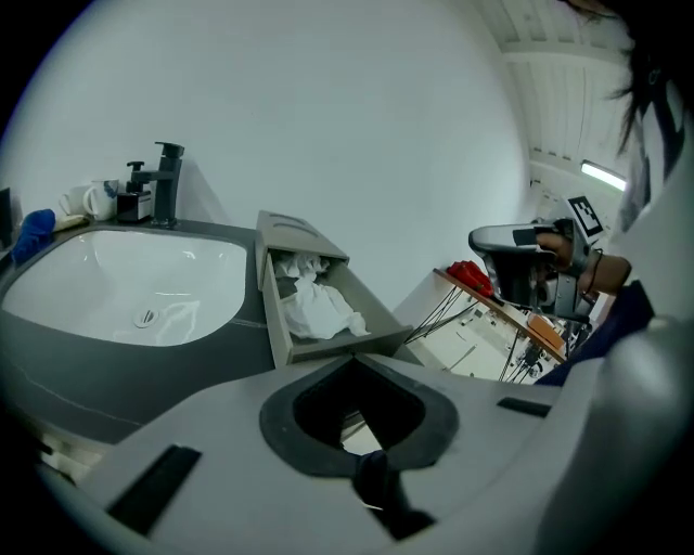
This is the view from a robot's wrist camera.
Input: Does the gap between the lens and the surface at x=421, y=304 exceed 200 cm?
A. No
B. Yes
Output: A.
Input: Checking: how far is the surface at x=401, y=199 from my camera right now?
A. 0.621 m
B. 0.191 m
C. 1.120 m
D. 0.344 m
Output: A.
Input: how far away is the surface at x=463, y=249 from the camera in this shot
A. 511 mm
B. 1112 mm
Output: B.
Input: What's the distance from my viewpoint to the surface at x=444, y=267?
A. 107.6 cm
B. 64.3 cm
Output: A.
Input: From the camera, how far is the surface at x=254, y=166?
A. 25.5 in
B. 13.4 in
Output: B.
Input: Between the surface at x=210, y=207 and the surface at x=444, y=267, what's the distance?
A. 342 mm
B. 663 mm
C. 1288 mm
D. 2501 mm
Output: C.
